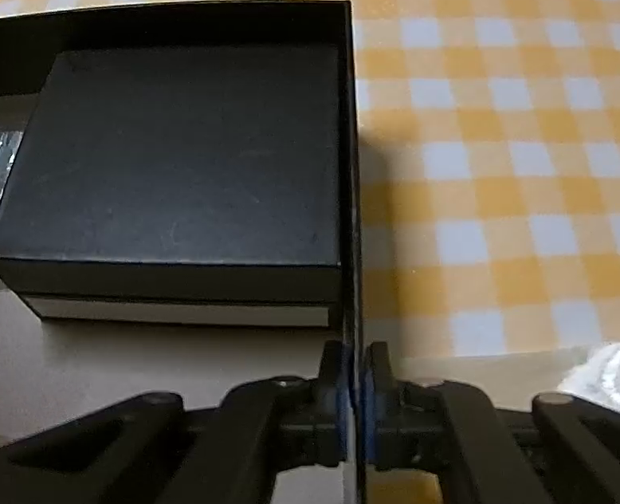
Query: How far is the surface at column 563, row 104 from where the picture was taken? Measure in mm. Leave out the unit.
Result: 253
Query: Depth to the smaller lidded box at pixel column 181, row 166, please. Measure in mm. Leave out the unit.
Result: 181
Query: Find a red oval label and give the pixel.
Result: Not in view.
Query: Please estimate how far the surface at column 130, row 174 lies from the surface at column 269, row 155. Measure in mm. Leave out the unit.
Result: 45
